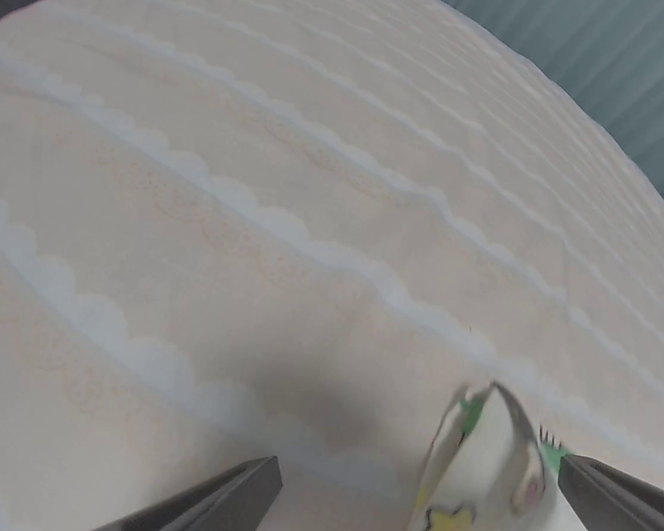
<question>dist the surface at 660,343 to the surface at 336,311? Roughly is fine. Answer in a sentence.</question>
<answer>It comes to 36 centimetres.</answer>
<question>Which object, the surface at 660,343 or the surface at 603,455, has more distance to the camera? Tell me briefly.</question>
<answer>Looks like the surface at 660,343.</answer>
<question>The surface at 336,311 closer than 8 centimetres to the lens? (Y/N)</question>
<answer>N</answer>
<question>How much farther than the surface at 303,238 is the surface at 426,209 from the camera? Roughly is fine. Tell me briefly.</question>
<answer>Roughly 4 centimetres farther from the camera.</answer>
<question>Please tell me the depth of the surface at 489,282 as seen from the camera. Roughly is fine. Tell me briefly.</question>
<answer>Somewhere near 16 centimetres.</answer>
